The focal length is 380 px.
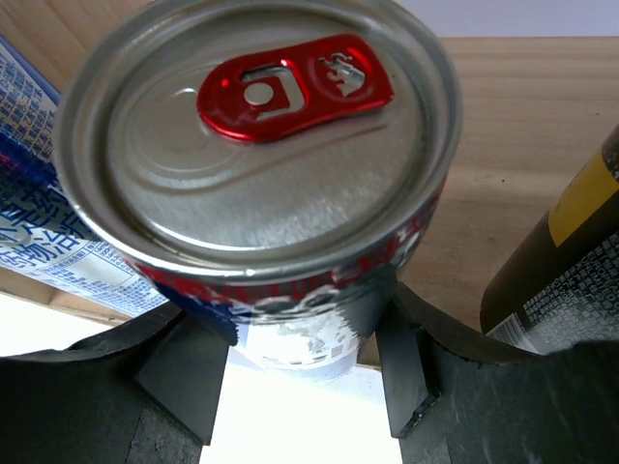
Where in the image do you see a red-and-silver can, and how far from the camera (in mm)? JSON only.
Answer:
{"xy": [261, 145], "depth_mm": 68}

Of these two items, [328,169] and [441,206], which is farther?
[441,206]

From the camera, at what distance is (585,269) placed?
7.9cm

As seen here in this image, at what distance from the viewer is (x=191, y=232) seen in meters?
0.062

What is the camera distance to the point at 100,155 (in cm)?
6.7

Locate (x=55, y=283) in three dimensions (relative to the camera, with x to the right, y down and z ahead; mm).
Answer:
(-89, 18, 128)

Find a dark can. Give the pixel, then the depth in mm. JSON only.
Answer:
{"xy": [572, 251], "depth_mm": 83}

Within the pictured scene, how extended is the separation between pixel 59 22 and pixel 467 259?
0.221 m

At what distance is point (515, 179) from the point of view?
0.181m

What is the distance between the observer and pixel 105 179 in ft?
0.215

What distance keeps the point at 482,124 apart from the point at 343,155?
0.158 metres

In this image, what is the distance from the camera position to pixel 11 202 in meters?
0.093

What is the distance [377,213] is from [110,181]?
0.151 ft

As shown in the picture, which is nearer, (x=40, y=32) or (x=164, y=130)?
(x=164, y=130)

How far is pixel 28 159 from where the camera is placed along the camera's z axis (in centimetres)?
9.4

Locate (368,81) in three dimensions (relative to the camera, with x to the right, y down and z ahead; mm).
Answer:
(9, -27, 69)

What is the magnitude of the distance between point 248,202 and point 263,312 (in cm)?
1.9

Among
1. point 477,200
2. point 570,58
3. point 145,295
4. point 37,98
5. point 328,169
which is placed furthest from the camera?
point 570,58

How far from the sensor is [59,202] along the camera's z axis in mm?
103

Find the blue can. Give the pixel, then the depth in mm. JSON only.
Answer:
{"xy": [39, 223], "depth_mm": 101}
